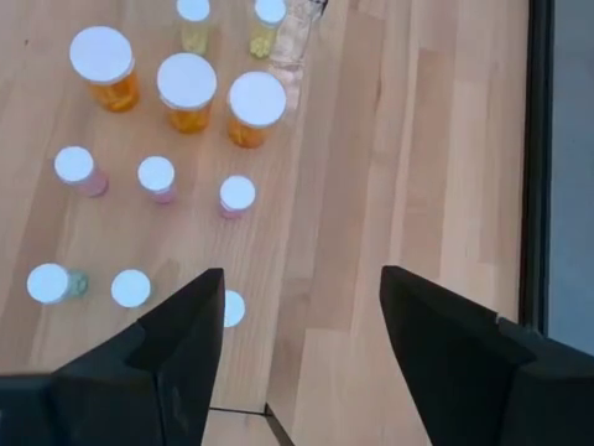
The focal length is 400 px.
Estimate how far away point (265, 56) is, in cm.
39.8
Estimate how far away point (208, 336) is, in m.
0.093
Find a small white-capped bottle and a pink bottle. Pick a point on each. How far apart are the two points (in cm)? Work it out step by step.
Small white-capped bottle: at (154, 171), depth: about 30.0 cm
Pink bottle: at (77, 171), depth: about 29.1 cm
Difference in the image plane: about 5.3 cm
Depth difference = 30.0 - 29.1 = 0.9 cm
Straight-line distance = sqrt(difference in the image plane^2 + depth difference^2) = sqrt(5.3^2 + 0.9^2) = 5.4 cm
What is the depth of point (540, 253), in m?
0.443
